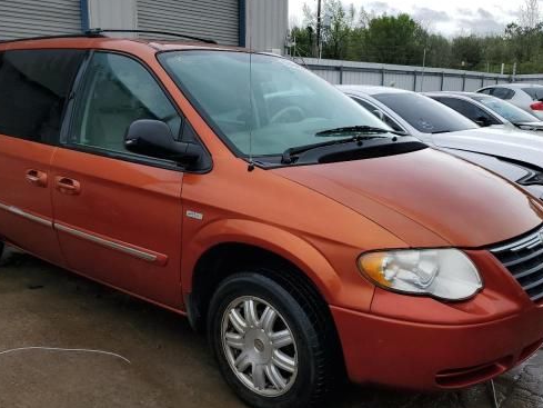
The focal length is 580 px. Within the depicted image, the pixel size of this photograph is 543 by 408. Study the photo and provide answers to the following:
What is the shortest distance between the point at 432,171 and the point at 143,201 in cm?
148

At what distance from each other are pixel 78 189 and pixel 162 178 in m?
0.69

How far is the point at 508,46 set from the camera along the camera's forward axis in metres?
59.6

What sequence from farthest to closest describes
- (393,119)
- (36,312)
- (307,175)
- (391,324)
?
(393,119), (36,312), (307,175), (391,324)

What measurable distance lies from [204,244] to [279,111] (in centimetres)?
98

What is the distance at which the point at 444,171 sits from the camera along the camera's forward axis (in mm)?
2948

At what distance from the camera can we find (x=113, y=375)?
10.0ft

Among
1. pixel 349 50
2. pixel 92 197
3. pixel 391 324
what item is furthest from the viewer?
pixel 349 50

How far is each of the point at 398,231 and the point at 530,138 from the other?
14.2 ft

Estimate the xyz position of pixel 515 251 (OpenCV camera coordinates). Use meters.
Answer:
(1.03, 0.20, 2.48)

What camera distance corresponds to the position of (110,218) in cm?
319

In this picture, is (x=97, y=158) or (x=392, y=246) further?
(x=97, y=158)

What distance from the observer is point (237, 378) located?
2765 millimetres

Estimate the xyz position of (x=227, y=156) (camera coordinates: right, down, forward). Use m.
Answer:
(-0.21, -0.23, 2.78)

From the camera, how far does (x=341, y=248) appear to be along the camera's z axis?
2.33m

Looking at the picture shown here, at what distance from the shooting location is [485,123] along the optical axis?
764 centimetres

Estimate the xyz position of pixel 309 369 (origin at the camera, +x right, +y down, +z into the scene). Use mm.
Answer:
(158, 696, 2445)

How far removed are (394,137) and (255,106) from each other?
84cm

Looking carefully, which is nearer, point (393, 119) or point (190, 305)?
point (190, 305)

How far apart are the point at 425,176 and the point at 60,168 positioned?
6.88ft

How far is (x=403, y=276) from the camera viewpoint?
228cm

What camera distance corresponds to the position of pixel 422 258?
7.52ft

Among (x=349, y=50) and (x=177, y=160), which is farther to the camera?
(x=349, y=50)
